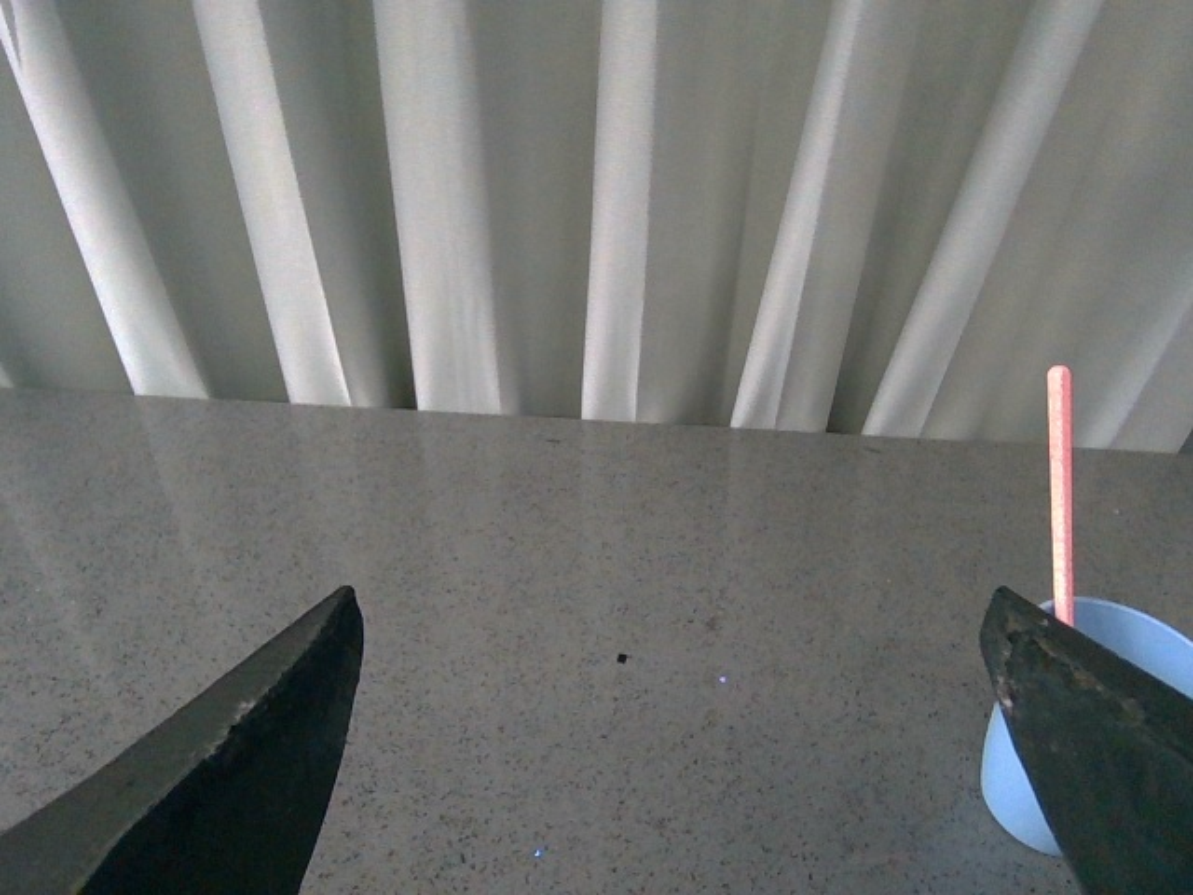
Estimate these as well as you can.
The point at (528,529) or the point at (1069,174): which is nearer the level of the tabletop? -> the point at (528,529)
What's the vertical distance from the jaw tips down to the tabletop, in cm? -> 26.3 centimetres
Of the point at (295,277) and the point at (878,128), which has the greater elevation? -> the point at (878,128)
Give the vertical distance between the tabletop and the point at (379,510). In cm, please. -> 0.0 centimetres
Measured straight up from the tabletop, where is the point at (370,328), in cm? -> 7.0 centimetres
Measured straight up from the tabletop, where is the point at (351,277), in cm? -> 12.0 centimetres
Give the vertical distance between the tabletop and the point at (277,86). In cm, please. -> 26.7 centimetres
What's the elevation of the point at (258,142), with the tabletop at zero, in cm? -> 22.9 centimetres
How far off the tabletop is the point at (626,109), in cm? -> 26.1 centimetres
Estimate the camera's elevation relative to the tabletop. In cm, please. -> 33.6 centimetres
